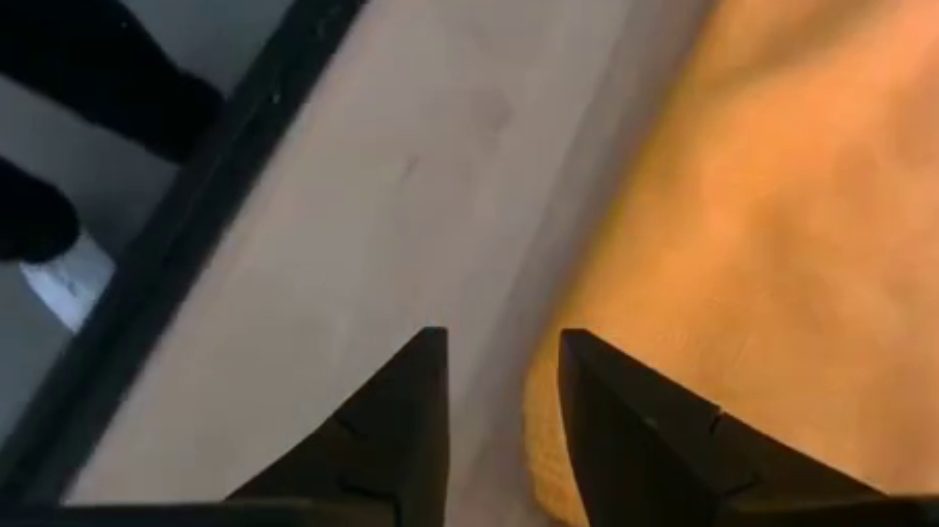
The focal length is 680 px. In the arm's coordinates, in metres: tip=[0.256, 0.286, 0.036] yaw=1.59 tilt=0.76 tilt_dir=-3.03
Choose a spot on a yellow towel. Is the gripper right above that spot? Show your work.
Yellow towel: pixel (853, 265)
Going straight down, the gripper lands at: (518, 400)
Error right in the picture ≈ 0.080 m
Error up in the picture ≈ 0.031 m
Picture right, in the arm's axes = (cos(yaw), sin(yaw)) = (cos(1.59), sin(1.59)) = (-0.019, 1.000)
Picture up, in the arm's axes = (-sin(yaw), cos(yaw)) = (-1.000, -0.019)
Move = error right · picture right + error up · picture up = 0.080 · (-0.019, 1.000) + 0.031 · (-1.000, -0.019) = (-0.033, 0.079) m
Goal = tip + move = (0.256, 0.286) + (-0.033, 0.079) = (0.223, 0.365) m
Distance to move = √((-0.033)² + 0.079²) = 0.086 m
Lined up (within 0.02 m)? 0.086 ≥ 0.02, so no
